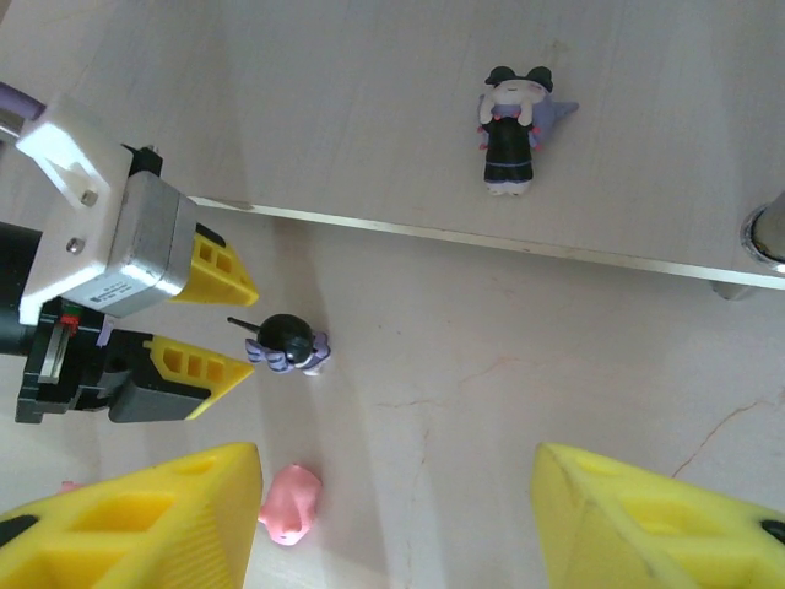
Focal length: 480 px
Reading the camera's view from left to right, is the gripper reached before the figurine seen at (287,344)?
no
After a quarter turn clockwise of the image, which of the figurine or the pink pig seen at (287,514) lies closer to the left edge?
the pink pig
